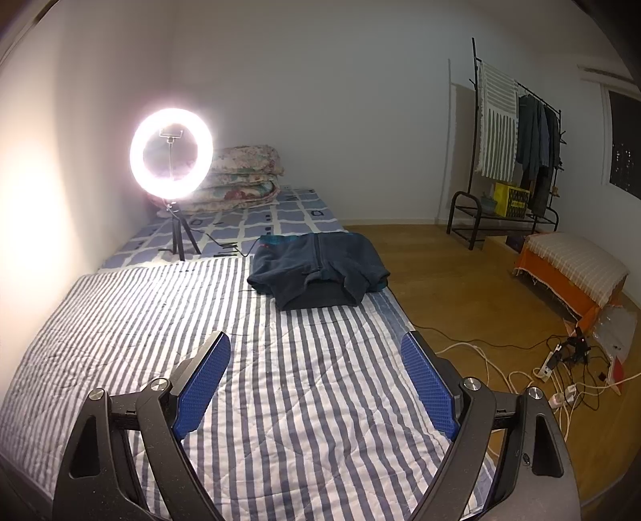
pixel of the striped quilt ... [281, 381]
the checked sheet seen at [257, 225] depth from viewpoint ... 94.7 cm
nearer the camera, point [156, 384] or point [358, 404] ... point [156, 384]
